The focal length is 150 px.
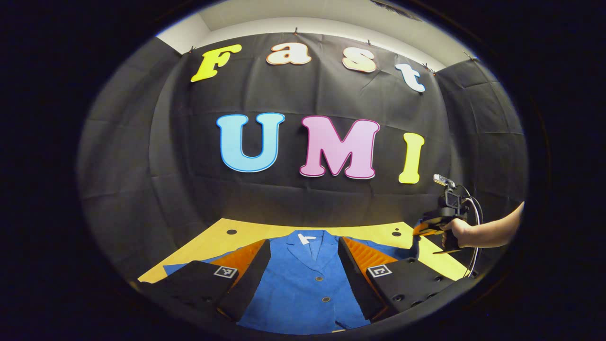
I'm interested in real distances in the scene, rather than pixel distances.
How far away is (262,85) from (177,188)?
2.522 feet

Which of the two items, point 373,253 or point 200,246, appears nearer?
point 373,253

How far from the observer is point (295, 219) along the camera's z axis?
2.380 ft

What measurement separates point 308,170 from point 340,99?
38.1 centimetres

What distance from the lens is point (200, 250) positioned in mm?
408

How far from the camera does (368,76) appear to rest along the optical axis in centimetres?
51.9

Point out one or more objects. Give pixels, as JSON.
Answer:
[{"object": "jacket", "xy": [303, 280]}]

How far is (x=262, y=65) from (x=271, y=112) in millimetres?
311

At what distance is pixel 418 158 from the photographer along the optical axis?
622mm

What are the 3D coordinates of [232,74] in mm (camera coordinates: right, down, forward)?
(-359, -585, 541)

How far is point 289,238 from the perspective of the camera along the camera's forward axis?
1.896 ft

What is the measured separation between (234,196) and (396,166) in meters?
0.821

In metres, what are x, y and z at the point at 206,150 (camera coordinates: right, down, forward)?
(-0.497, -0.143, 0.651)

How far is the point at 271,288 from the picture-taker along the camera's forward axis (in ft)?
0.943

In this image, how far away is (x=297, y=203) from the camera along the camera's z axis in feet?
2.305

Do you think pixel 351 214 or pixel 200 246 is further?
pixel 351 214

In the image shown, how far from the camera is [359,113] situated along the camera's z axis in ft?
1.879

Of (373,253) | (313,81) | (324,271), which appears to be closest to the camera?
(373,253)
